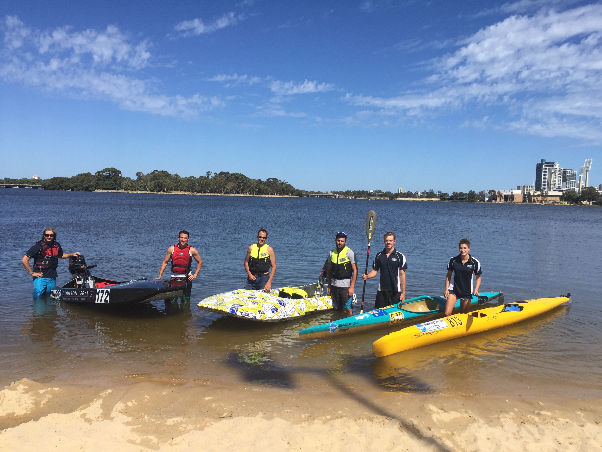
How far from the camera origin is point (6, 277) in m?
13.1

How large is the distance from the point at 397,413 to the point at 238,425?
1960mm

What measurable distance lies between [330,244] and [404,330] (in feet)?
53.7

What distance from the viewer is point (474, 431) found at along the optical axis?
15.3ft

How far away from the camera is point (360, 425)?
4691 mm

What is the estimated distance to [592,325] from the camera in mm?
9320

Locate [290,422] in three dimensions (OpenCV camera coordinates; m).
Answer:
(-0.13, 2.31, 4.75)

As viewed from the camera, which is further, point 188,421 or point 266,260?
point 266,260

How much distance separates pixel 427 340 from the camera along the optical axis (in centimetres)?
748

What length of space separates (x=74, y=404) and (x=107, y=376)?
1.01 metres

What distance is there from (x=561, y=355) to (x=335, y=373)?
441 centimetres

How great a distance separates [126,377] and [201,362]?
1.17 metres

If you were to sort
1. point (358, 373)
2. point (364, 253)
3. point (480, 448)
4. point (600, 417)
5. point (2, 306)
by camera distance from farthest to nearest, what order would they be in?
point (364, 253)
point (2, 306)
point (358, 373)
point (600, 417)
point (480, 448)

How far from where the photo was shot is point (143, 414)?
193 inches

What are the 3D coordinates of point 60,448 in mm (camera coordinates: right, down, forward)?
(-2475, 2285, 4148)

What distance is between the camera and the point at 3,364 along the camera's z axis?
6.41 m

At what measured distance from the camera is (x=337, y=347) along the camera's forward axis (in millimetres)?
7574

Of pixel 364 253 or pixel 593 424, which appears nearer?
pixel 593 424

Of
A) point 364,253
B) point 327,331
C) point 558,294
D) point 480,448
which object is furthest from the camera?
point 364,253

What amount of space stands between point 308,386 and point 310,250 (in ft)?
49.6

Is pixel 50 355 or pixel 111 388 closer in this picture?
pixel 111 388

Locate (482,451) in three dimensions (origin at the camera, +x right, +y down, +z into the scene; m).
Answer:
(1.95, 2.41, 4.31)

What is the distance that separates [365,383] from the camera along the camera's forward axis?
6.03 metres
